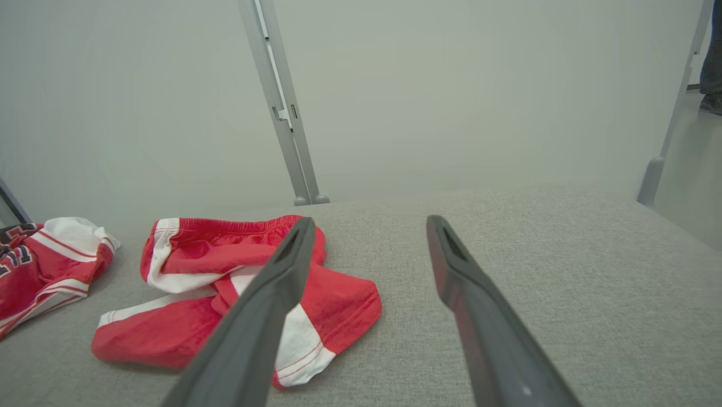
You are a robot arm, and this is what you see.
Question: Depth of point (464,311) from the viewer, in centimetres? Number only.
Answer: 7.6

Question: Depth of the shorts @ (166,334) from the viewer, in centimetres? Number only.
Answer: 22.0

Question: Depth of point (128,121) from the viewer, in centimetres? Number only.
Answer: 77.6

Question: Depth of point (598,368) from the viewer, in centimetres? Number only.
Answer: 19.1

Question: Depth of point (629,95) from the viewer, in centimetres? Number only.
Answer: 66.2

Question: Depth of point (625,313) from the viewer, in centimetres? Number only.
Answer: 22.4

